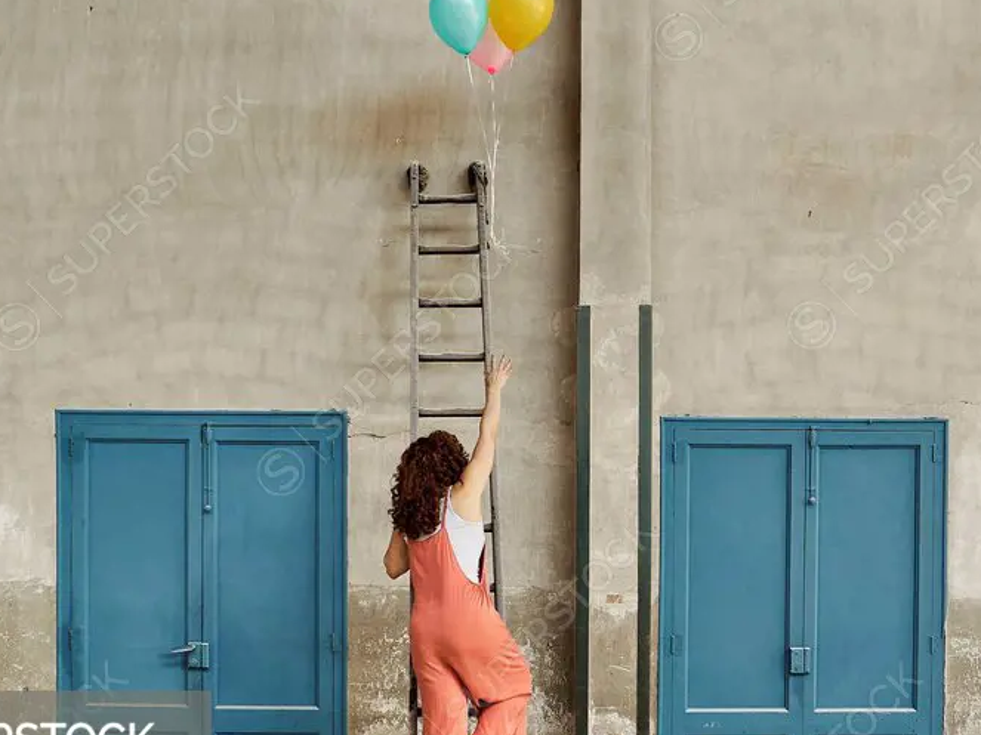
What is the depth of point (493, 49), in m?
4.203
